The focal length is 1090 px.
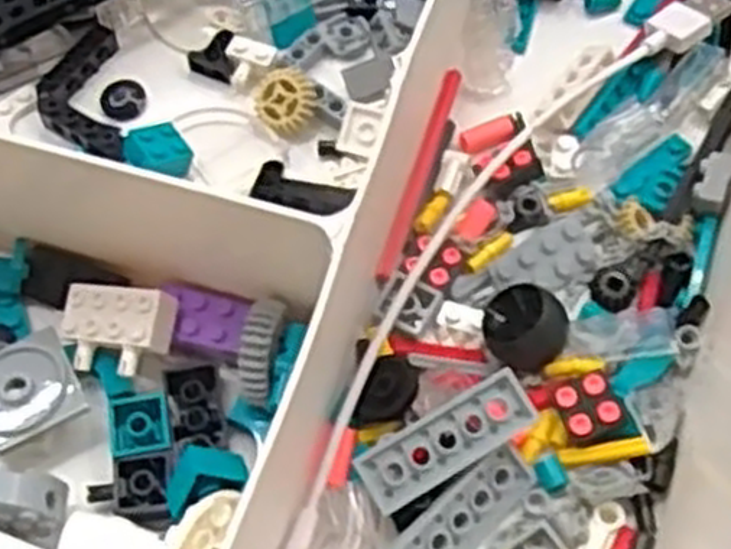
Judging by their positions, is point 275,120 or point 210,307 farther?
point 275,120

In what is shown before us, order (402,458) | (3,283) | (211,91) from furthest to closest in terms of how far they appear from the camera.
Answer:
(211,91), (3,283), (402,458)

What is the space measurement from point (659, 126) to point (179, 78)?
0.15 m

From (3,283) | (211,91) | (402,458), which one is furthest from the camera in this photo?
(211,91)

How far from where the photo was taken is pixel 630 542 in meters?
0.29

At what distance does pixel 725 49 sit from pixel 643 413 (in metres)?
0.13

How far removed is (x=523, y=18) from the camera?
364 millimetres

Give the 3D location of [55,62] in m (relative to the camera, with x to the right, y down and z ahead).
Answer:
(-0.105, -0.072, 0.358)

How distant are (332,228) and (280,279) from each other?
40mm

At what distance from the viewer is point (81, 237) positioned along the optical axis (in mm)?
315

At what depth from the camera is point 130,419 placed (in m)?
0.29

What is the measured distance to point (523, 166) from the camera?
1.081ft

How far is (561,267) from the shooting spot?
12.68 inches

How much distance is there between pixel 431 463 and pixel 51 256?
0.424 feet

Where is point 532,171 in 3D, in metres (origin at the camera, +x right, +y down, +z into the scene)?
(0.050, -0.031, 0.331)

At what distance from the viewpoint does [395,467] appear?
28.4cm

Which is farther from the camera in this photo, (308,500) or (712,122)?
(712,122)

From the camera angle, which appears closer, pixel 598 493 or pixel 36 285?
pixel 598 493

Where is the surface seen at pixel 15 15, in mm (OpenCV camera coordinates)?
(-114, -85, 343)

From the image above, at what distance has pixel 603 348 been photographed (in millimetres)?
309

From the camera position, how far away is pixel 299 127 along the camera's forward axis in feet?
1.13

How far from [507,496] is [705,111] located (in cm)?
13.9

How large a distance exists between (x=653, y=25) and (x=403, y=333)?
133 millimetres
